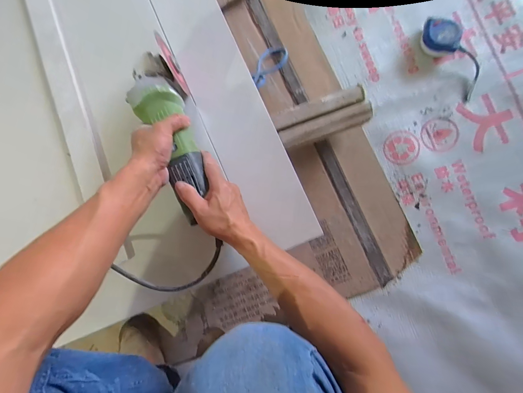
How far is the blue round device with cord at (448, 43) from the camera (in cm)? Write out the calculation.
Edges: (426, 19), (477, 81)
True size ≈ 15.1 cm
Apparent size = sqrt((477 - 426)^2 + (81 - 19)^2) = 80 px
Focal length ≈ 250 px
Distance = focal length * true size / apparent size = 250 * 15.1 / 80 = 47.2 cm
